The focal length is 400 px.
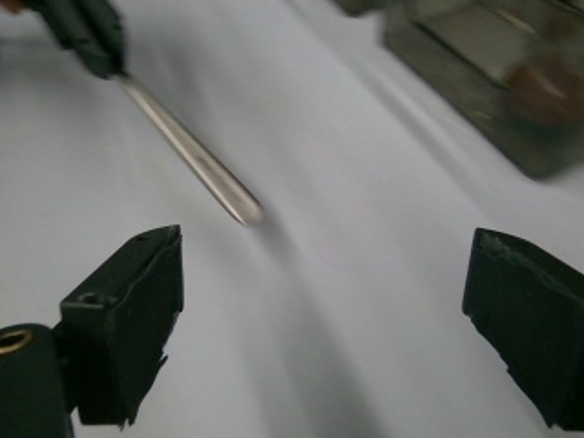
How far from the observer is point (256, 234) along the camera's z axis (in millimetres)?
193

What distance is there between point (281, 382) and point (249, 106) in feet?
0.538

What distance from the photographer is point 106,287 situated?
67mm

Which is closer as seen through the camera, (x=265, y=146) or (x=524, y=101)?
(x=524, y=101)

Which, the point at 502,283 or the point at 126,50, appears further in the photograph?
the point at 126,50

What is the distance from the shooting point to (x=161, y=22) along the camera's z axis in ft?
1.032

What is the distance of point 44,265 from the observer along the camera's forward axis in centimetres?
19.4

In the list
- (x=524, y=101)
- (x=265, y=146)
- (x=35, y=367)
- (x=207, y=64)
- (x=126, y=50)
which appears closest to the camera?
(x=35, y=367)

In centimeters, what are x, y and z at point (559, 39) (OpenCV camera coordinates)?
(10.3, -7.0, 15.4)

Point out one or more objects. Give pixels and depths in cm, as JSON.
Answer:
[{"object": "handle", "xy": [188, 152], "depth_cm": 18.0}]

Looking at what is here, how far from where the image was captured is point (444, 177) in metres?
0.202

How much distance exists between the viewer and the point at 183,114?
0.248 meters

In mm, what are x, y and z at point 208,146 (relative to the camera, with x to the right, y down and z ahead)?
(-48, -42, 229)

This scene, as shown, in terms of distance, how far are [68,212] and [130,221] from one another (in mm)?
38

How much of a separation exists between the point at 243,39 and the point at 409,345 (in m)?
0.239

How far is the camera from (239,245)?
0.623 feet

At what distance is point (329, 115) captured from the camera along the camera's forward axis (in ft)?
0.771

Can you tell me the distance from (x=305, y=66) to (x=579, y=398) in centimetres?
23.9
